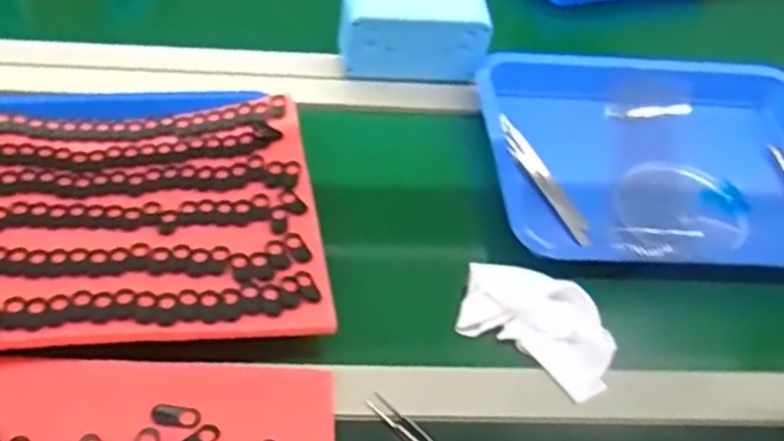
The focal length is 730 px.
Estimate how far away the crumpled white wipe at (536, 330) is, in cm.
53.6
